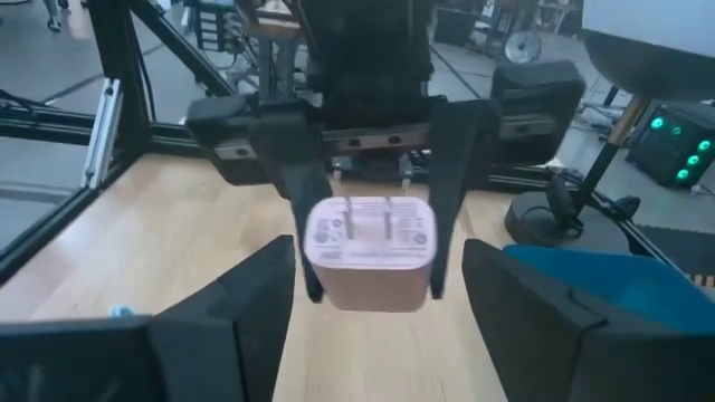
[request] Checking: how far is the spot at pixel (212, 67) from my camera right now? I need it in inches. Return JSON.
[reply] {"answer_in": 19.3}
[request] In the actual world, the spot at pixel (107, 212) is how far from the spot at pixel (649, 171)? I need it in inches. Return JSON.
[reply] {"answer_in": 149.0}
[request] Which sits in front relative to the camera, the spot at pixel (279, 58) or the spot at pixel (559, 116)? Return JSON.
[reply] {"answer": "spot at pixel (559, 116)"}
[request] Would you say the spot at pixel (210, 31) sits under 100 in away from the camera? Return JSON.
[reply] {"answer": true}
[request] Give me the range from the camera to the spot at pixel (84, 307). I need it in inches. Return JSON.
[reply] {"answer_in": 12.4}
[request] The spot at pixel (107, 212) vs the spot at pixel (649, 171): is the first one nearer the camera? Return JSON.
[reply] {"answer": true}
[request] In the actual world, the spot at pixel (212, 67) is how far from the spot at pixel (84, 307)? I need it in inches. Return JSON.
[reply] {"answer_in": 13.0}
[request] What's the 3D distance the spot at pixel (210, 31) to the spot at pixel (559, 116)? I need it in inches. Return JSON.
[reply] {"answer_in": 76.1}
